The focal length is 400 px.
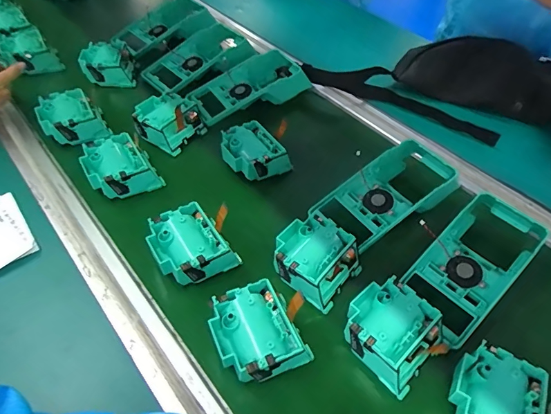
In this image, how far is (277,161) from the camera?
19.68 inches

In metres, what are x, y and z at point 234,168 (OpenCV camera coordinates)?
(-0.052, -0.049, 0.504)

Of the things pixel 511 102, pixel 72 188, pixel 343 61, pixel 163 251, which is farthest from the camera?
pixel 343 61

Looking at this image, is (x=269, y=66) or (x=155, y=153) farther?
(x=269, y=66)

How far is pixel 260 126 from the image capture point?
0.536 meters

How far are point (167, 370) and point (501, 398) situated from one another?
10.81 inches

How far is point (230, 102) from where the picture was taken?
608 mm

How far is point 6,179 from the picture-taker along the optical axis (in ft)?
1.603

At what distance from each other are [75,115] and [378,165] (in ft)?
1.310

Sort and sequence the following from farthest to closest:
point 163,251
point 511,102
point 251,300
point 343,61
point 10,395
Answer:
point 343,61 > point 511,102 > point 163,251 > point 251,300 > point 10,395

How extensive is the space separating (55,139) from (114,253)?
209 millimetres

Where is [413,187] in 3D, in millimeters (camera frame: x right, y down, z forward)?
(178, -26, 516)

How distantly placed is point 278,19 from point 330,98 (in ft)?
1.503

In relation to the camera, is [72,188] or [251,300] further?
[72,188]

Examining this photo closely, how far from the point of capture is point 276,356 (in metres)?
0.322

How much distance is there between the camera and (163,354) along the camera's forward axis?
0.353 metres

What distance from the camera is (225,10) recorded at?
2.984 feet

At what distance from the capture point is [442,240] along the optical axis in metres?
0.426

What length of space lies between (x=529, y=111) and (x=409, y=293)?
43.8 cm

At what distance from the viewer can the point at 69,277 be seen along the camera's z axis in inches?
17.04

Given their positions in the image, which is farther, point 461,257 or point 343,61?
point 343,61

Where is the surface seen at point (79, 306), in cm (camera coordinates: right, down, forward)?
(-22.0, 11.2, 44.8)

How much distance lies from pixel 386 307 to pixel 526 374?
0.120 m
